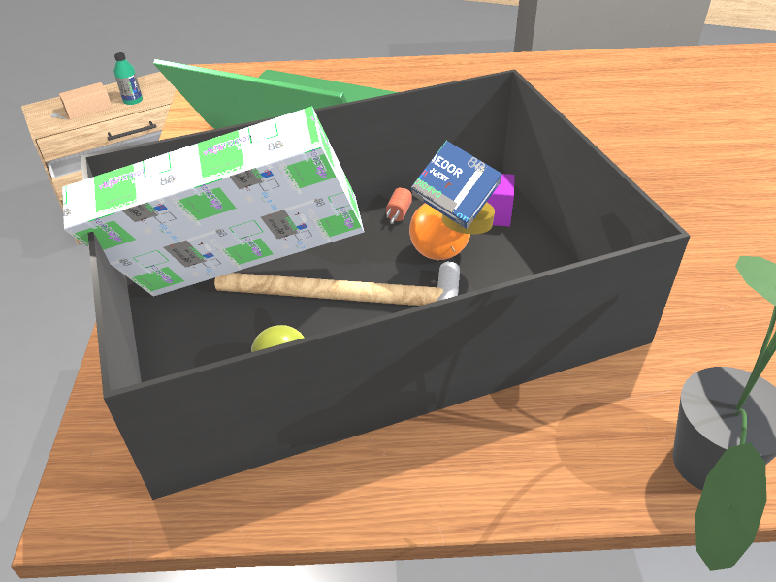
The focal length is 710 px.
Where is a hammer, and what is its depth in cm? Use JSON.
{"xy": [344, 287], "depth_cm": 91.3}
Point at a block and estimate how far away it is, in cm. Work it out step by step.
Pixel: (502, 201)
Endpoints: (497, 225), (503, 174)
Size in the image = √((503 - 497)² + (225 - 174)²) = 51 px
Real size ≈ 7.3 cm
Distance from the camera = focal length × real size / size in the image = 710 × 7.3 / 51 = 101.6 cm
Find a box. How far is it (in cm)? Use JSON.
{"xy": [217, 205], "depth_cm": 78.6}
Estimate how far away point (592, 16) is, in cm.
212.6
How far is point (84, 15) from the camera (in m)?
3.715
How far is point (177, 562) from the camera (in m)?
0.693
